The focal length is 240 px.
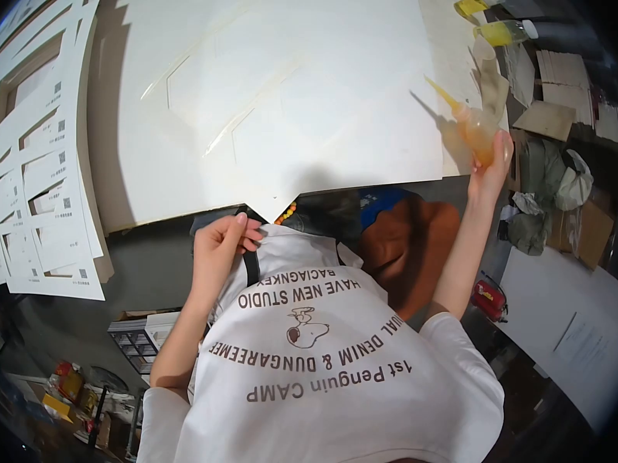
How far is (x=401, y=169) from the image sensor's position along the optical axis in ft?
1.09

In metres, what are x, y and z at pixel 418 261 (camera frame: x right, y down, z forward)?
(0.327, 0.089, 0.648)

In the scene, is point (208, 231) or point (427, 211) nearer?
point (208, 231)

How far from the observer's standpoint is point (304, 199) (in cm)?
41.5

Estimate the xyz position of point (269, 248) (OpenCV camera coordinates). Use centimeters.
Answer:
(-5.9, 2.6, 35.1)

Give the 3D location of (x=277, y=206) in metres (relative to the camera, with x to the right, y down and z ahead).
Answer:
(-0.041, -0.033, 0.307)

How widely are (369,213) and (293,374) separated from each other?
763 mm

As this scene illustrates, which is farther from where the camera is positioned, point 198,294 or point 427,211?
point 427,211

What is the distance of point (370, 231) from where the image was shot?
74.3 centimetres

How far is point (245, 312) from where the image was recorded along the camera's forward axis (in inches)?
9.70

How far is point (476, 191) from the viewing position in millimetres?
299

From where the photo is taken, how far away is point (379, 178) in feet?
1.08

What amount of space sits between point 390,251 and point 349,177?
1.422 feet

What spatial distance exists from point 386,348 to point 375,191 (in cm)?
82.6

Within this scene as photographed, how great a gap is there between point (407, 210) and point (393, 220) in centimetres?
6.6

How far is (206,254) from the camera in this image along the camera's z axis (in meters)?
0.27

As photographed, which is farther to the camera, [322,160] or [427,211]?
[427,211]

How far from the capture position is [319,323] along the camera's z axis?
0.23m

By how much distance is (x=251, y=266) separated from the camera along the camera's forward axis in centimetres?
34.0

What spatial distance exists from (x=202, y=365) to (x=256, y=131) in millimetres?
281

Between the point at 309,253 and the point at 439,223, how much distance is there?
0.51 metres
